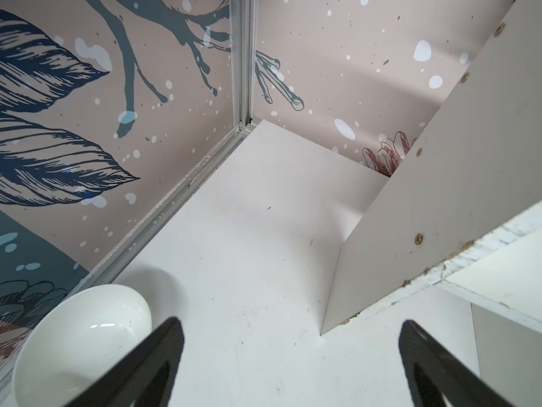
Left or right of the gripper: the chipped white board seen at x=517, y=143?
right
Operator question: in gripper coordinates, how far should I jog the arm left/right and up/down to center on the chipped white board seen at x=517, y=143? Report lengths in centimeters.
right: 10.7 and up: 6.1
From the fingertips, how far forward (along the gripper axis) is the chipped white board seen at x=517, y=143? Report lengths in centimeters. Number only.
4.6
